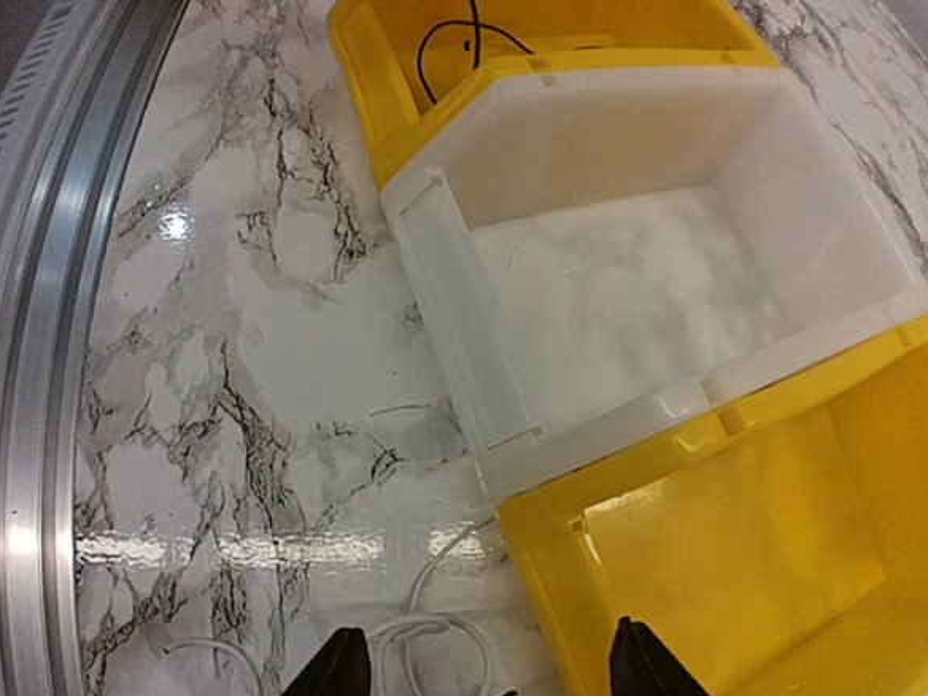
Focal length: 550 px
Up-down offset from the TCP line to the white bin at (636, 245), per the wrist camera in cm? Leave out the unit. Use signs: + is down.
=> -3.7
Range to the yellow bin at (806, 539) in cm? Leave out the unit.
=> 20.5
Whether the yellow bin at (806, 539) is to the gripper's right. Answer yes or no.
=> yes
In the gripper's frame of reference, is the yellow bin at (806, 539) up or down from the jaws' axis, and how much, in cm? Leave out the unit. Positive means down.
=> 6.6
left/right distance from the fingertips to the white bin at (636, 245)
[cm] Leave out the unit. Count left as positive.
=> -6.7
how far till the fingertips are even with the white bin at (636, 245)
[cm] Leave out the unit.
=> 17.7
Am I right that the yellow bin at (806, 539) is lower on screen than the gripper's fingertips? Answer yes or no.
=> no
